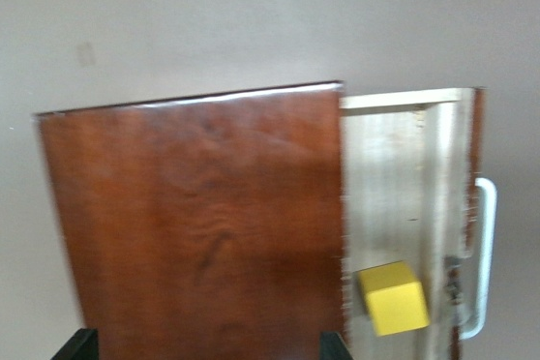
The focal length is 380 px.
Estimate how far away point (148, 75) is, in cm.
50.4
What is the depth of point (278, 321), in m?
0.33
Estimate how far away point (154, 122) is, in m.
0.30
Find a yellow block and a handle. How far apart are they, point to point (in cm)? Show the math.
Yellow block: at (392, 290), depth ≈ 34.9 cm
Handle: at (485, 184), depth ≈ 33.3 cm
Offset across the image ≈ 12.6 cm
Depth offset = 34.9 − 33.3 = 1.6 cm
Distance = √(offset across the image² + depth offset²) = √(12.6² + 1.6²) = 12.7 cm
